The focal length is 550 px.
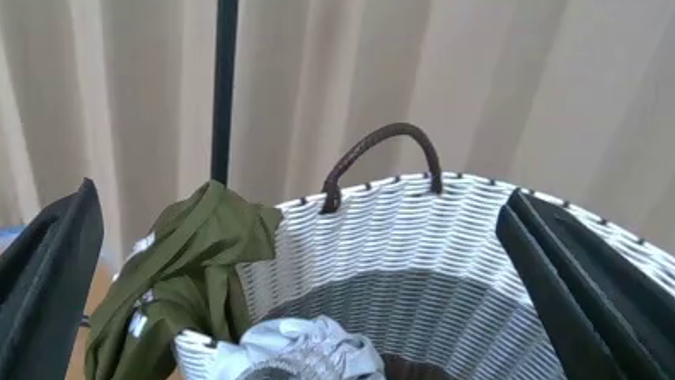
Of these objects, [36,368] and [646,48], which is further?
[646,48]

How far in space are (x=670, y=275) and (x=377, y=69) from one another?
42.6 centimetres

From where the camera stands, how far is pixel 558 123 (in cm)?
83.6

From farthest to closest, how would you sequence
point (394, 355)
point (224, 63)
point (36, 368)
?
1. point (394, 355)
2. point (224, 63)
3. point (36, 368)

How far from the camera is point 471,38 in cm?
78.0

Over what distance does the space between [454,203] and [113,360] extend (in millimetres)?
392

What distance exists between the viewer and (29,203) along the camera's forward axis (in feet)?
3.19

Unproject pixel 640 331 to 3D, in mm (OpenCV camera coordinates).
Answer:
(67, 32, 131)

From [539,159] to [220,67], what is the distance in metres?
0.52

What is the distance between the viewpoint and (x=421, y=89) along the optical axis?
2.689ft

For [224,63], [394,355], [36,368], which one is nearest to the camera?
[36,368]

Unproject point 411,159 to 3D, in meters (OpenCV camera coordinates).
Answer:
(0.111, -0.045, 0.883)

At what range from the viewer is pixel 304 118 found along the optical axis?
856 millimetres

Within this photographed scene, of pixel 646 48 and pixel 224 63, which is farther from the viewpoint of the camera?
pixel 646 48

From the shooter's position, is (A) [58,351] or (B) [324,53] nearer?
(A) [58,351]

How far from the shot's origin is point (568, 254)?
163 mm

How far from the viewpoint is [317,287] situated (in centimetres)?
60.2

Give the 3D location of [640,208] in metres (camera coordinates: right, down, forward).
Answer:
(0.454, 0.031, 0.905)

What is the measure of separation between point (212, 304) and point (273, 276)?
0.15 metres

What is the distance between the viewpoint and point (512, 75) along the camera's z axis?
0.80 meters

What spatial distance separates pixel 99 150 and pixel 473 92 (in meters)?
0.60

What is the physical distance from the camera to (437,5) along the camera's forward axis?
759 millimetres
